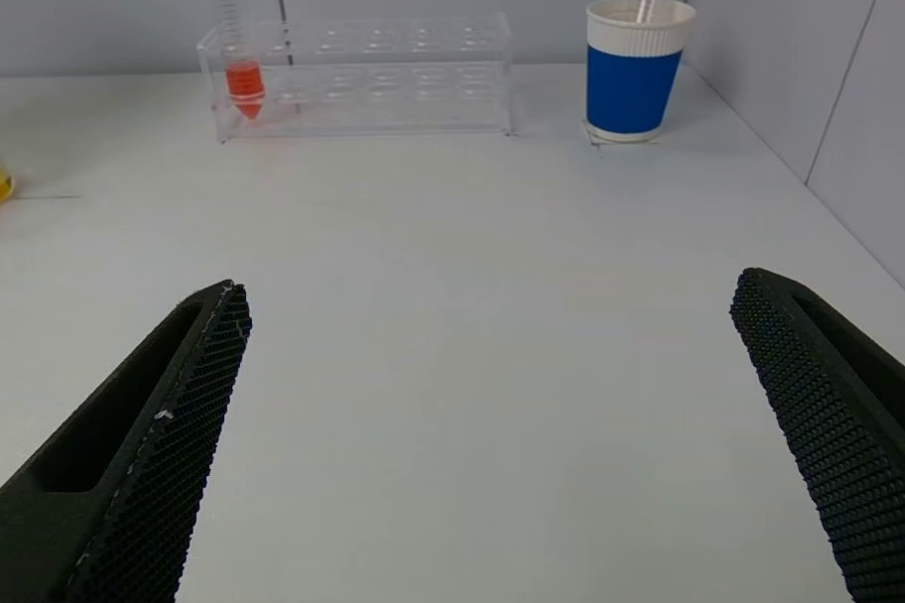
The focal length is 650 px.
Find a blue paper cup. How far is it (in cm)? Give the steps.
Pixel: (632, 49)
Endpoints: (639, 141), (641, 23)
Size in the image = √((641 - 639)² + (141 - 23)²) = 118 px
Physical size ≈ 8.8 cm
Depth = focal length × physical size / size in the image = 650 × 8.8 / 118 = 48.5 cm
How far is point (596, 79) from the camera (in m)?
0.484
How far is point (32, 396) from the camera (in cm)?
30.2
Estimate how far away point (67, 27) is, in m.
0.639
